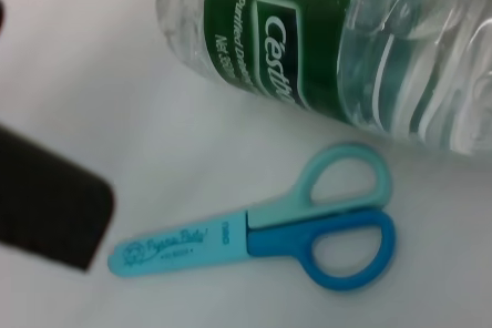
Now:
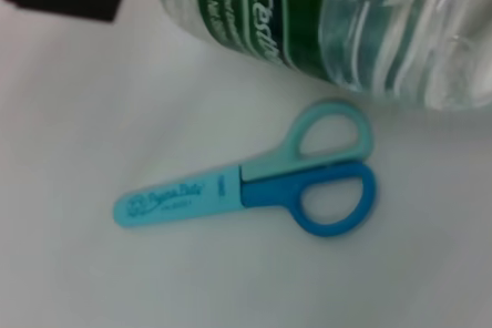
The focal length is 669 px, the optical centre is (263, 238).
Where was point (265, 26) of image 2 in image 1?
[277, 62]
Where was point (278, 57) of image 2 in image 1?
[291, 96]
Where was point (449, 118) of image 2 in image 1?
[475, 163]
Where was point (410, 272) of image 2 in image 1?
out of view
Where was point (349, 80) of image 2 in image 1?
[369, 122]
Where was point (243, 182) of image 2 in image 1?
[249, 229]
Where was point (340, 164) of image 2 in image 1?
[356, 211]
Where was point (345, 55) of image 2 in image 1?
[364, 95]
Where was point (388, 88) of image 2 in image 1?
[412, 130]
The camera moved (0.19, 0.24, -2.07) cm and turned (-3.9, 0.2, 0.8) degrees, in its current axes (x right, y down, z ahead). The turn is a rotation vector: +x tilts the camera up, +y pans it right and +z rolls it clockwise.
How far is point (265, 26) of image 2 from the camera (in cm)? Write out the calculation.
Match in image 1: (277, 62)
Lens distortion: small
Corrected for the turn = (277, 62) rotated by (3.9, -0.2, -0.8) degrees = (272, 12)
Shift in y = 12 - 26 = -14 px
Pixels from centre = 12 - 238 = -226 px
Depth = (focal length * move down - pixels from centre * move ahead) / shift = (669 * 0.24 - (-226) * (-2.07)) / (-14) = (160.56 - 467.82) / (-14) = -307.26 / (-14) = 21.9 cm
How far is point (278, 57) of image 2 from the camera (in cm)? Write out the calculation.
Match in image 1: (291, 96)
Lens distortion: small
Corrected for the turn = (291, 96) rotated by (3.9, -0.2, -0.8) degrees = (287, 47)
Shift in y = 47 - 57 = -10 px
Pixels from centre = 47 - 238 = -191 px
Depth = (focal length * move down - pixels from centre * move ahead) / shift = (669 * 0.24 - (-191) * (-2.07)) / (-10) = (160.56 - 395.37) / (-10) = -234.81 / (-10) = 23.5 cm
